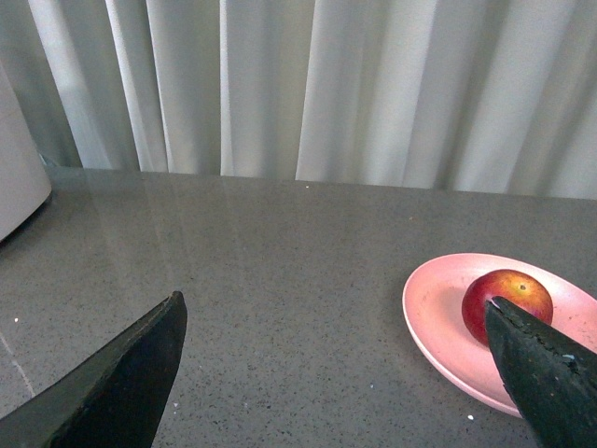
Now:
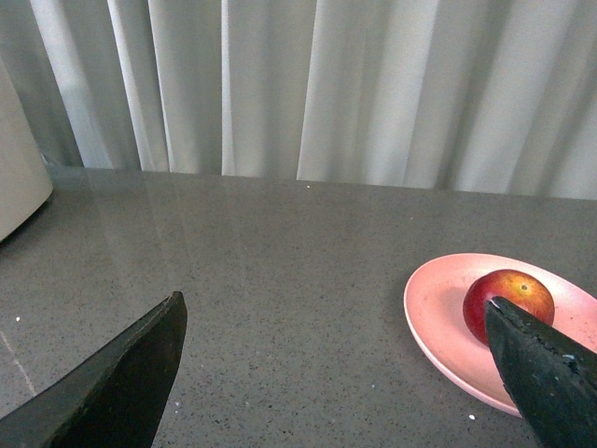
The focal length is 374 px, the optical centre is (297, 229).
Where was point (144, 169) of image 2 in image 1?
[142, 170]
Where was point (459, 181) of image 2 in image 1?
[458, 181]
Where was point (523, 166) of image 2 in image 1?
[522, 166]
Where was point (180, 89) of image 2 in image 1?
[179, 89]
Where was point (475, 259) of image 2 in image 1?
[474, 259]
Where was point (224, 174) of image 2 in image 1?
[223, 174]
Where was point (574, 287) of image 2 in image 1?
[572, 287]
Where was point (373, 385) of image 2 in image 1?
[372, 386]
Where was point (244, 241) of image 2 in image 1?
[243, 241]
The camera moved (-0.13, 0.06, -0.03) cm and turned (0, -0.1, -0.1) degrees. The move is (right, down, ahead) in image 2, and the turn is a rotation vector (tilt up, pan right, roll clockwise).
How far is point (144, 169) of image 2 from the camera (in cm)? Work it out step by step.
Match in image 1: (142, 170)
Lens distortion: small
Corrected for the turn = (142, 170) rotated by (0, 0.1, 0.1) degrees = (143, 170)
Shift in x = 143 - 144 = -1 px, too small to triangulate
Depth by eye ~ 79.8 cm
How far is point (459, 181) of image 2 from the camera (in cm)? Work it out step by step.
Match in image 1: (458, 181)
Lens distortion: small
Corrected for the turn = (458, 181) rotated by (0, 0.1, 0.1) degrees = (459, 181)
Shift in x = 459 - 459 = 0 px, too small to triangulate
Depth by eye ~ 72.3 cm
